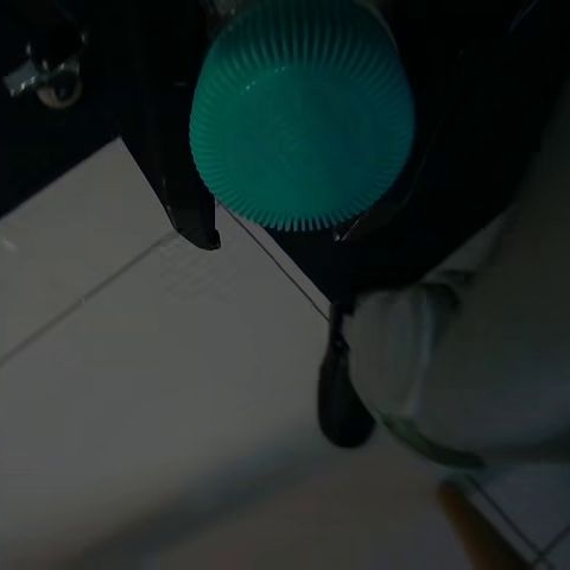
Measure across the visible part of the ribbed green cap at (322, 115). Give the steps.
Physical size: about 3.1 cm
Endpoints: (190, 115), (415, 115)
Size in pixels = 415 - 190 = 225 px
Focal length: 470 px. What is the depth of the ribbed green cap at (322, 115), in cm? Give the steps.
Distance from the camera = focal length * physical size / size in pixels = 470 * 3.1 / 225 = 6.5 cm
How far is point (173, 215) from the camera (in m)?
0.09
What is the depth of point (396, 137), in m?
0.07
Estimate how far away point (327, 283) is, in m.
0.66
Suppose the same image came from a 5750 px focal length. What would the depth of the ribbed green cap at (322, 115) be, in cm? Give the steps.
Distance from the camera = focal length * physical size / size in pixels = 5750 * 3.1 / 225 = 79.2 cm
